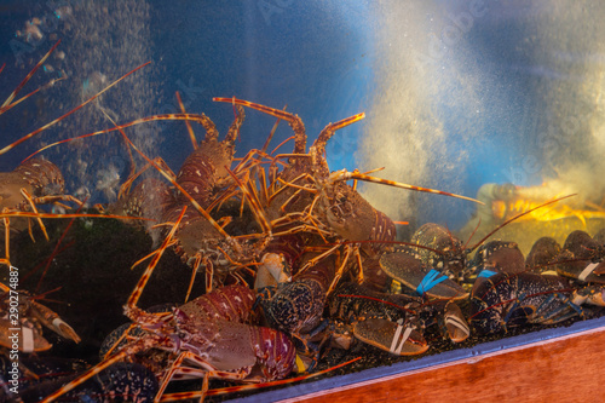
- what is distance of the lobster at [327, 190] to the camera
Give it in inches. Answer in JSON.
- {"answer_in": 22.2}
